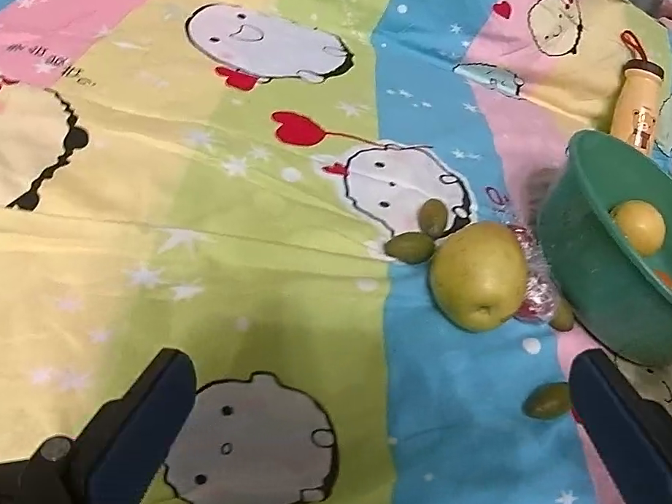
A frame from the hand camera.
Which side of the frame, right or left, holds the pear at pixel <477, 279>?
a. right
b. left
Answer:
a
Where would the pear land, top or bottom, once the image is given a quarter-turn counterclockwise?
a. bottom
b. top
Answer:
b
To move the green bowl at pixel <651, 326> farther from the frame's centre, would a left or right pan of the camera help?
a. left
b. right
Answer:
a
